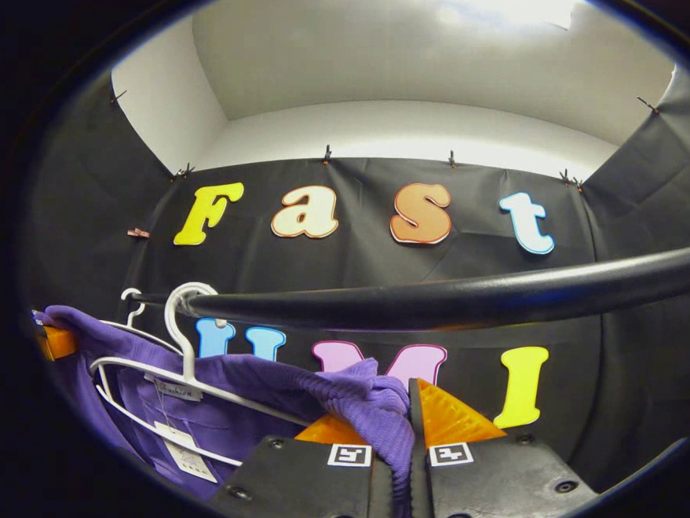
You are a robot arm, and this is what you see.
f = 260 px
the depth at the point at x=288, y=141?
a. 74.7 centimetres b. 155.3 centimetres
b.
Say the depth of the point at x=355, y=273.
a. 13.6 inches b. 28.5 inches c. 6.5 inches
b.
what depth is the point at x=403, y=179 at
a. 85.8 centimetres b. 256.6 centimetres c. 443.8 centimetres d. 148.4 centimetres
a.
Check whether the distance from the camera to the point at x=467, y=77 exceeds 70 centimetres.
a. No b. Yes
b.
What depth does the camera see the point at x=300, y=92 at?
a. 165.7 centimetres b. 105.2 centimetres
a.
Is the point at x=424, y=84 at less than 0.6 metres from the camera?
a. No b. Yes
a.
